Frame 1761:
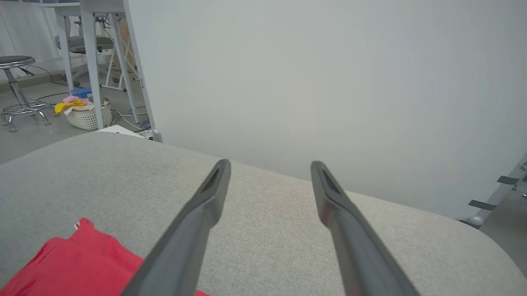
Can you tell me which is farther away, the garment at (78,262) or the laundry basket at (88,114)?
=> The laundry basket.
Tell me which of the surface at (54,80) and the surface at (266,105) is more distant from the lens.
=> The surface at (54,80).
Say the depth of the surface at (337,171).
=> ~643 mm.
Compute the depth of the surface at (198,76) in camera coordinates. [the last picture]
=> ~668 mm.
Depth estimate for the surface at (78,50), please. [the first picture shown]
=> ~2052 mm.
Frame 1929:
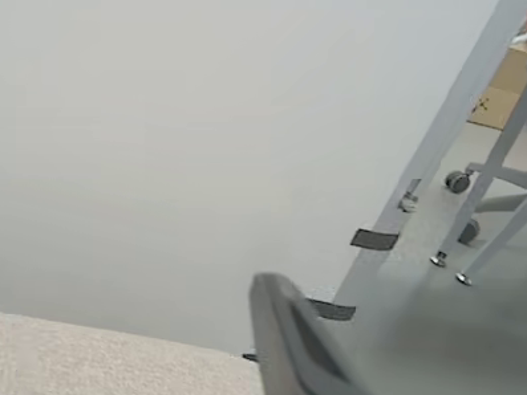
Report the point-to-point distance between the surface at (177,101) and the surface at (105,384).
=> ~267 mm.
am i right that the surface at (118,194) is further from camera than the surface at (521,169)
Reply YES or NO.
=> NO.
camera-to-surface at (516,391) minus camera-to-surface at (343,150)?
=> ~764 mm.
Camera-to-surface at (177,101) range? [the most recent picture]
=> ~563 mm.
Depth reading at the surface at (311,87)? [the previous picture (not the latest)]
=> ~549 mm.
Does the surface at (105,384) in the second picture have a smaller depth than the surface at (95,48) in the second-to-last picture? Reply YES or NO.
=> YES.
